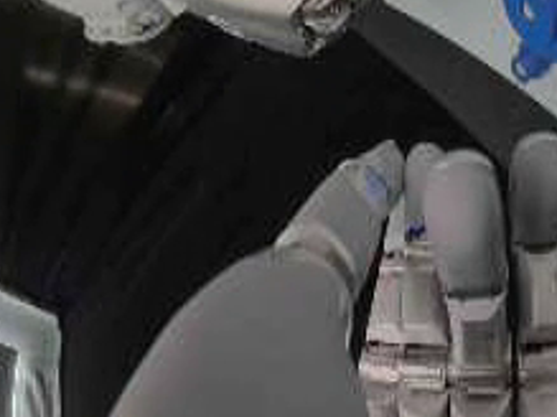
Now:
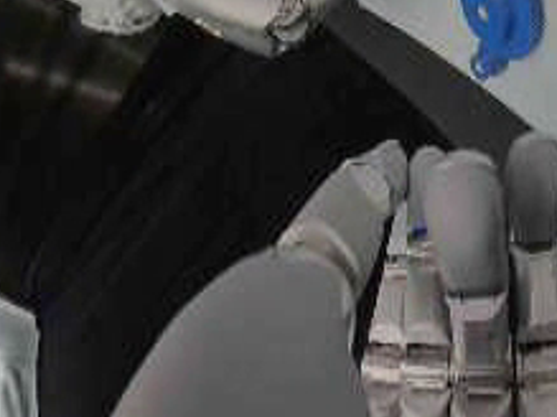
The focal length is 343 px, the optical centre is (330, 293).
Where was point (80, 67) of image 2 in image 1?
[99, 72]
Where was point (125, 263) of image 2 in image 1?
[148, 265]
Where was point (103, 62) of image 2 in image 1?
[121, 66]
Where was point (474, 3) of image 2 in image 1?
[517, 1]
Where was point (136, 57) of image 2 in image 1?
[155, 60]
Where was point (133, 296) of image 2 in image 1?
[155, 298]
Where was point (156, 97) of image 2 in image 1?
[177, 100]
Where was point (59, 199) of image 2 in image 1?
[81, 202]
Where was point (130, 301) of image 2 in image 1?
[153, 303]
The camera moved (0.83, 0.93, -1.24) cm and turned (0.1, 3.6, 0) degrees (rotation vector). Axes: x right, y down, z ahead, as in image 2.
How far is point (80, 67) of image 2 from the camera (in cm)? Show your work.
In image 1: (99, 72)
Lens distortion: too large to triangulate
Depth ≈ 94.2 cm
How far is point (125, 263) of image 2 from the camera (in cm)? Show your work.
In image 1: (148, 265)
Lens distortion: too large to triangulate
Depth ≈ 126.0 cm
